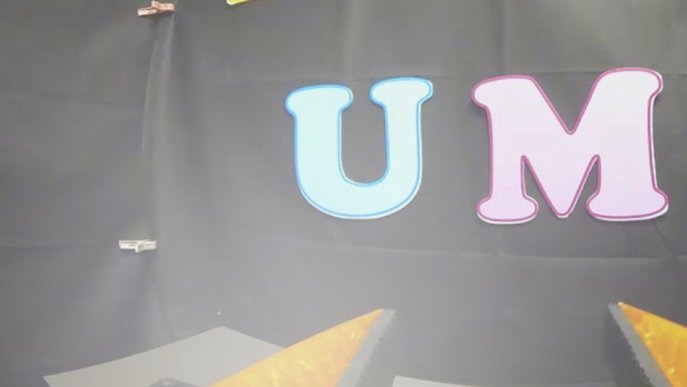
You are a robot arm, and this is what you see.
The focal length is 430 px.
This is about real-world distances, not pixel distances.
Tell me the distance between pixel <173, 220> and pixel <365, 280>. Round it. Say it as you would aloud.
twenty-four inches
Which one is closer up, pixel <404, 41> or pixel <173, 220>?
pixel <404, 41>
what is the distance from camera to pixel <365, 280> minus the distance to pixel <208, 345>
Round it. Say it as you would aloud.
fifteen inches
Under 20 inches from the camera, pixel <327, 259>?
no
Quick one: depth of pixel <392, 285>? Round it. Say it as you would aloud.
thirty-five inches
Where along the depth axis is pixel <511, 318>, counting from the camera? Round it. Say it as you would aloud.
thirty-one inches
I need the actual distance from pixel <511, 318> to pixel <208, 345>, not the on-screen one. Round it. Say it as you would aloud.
twenty-three inches
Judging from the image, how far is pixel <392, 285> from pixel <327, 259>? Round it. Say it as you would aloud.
six inches
